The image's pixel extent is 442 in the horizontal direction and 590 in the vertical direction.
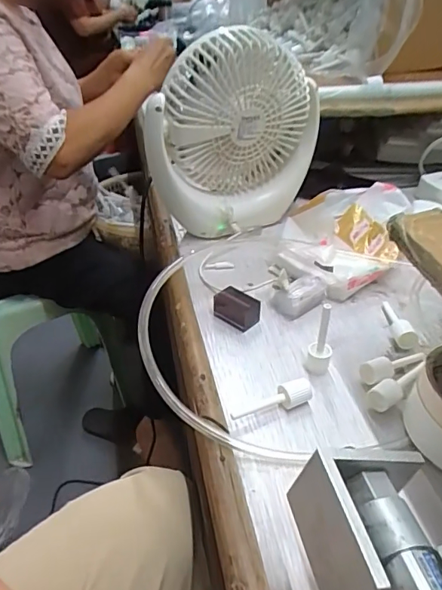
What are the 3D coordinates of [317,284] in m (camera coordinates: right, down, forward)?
(0.092, -0.010, 0.447)

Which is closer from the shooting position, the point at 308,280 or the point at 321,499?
the point at 321,499

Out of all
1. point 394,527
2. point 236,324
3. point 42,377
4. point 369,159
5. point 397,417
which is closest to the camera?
point 394,527

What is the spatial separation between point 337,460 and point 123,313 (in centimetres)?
71.2

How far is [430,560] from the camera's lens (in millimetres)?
172

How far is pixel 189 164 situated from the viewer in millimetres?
527

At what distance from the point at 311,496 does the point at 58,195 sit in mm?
761

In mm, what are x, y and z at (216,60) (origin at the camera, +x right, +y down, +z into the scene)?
(-5, -230, 459)

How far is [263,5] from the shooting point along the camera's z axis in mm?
1084

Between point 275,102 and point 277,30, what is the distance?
62.6 centimetres

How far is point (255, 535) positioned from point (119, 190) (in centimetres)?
92.6

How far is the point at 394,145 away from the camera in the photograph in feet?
2.511

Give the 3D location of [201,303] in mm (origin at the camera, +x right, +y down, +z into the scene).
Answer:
(-19, 8, 455)

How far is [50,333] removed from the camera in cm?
141.7

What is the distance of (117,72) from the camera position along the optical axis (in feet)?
2.789

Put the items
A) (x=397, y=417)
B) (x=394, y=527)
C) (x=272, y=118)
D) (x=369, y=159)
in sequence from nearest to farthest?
1. (x=394, y=527)
2. (x=397, y=417)
3. (x=272, y=118)
4. (x=369, y=159)

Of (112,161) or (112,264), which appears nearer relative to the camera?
(112,264)

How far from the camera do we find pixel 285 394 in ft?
1.141

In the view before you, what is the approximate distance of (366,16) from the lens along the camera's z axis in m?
0.680

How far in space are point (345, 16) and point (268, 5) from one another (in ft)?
1.143

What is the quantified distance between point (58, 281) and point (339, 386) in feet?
2.135

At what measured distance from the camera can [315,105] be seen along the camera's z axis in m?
0.514

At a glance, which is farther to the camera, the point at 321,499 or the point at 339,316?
the point at 339,316
